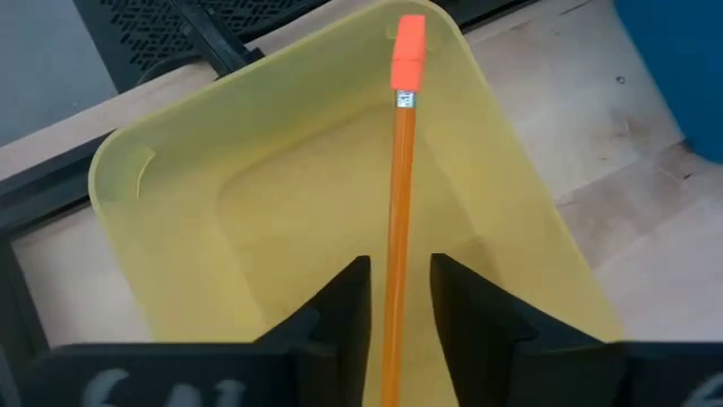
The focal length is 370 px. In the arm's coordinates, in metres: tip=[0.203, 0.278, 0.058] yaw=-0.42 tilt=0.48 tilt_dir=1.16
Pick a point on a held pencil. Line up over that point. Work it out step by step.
Held pencil: pixel (398, 215)
Going straight down, the gripper lands at: (396, 269)
Offset right in the picture ≈ 0.001 m
Offset up in the picture ≈ 0.018 m
Picture right, in the arm's axes = (cos(yaw), sin(yaw)) = (cos(-0.42), sin(-0.42)) = (0.913, -0.408)
Picture up, in the arm's axes = (-sin(yaw), cos(yaw)) = (0.408, 0.913)
Move = offset right × picture right + offset up × picture up = 0.001 × (0.913, -0.408) + 0.018 × (0.408, 0.913) = (0.008, 0.016) m
New position = tip + move = (0.203, 0.278) + (0.008, 0.016) = (0.211, 0.294) m
Distance to move = √(0.008² + 0.016²) = 0.018 m
Lined up before moving (within 0.02 m)? 0.018 < 0.02, so yes
